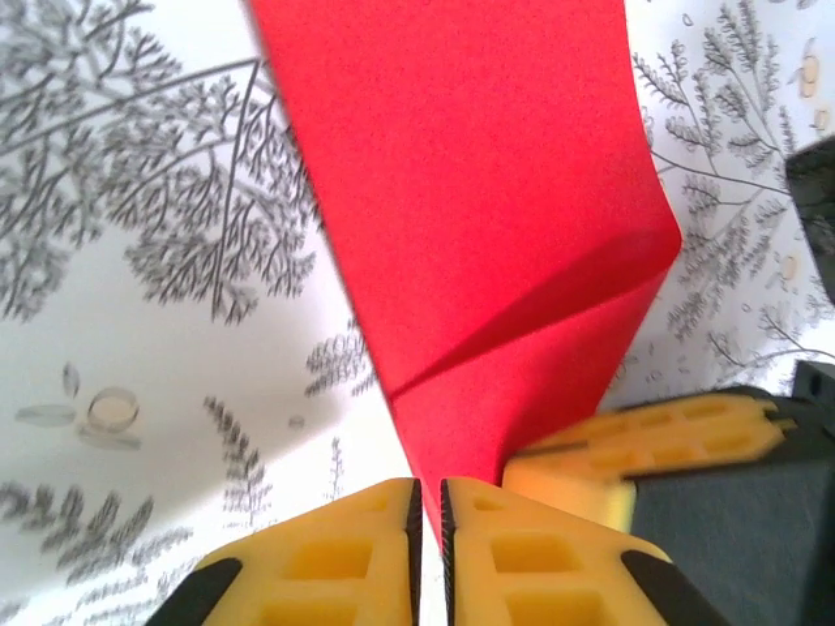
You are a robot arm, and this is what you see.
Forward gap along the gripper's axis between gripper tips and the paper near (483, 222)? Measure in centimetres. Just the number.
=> 4.7
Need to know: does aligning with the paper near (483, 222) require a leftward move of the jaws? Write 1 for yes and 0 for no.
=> 0
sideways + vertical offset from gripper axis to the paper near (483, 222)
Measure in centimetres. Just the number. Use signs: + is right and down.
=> 1.2, -3.9
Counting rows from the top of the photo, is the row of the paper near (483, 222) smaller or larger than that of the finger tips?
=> smaller
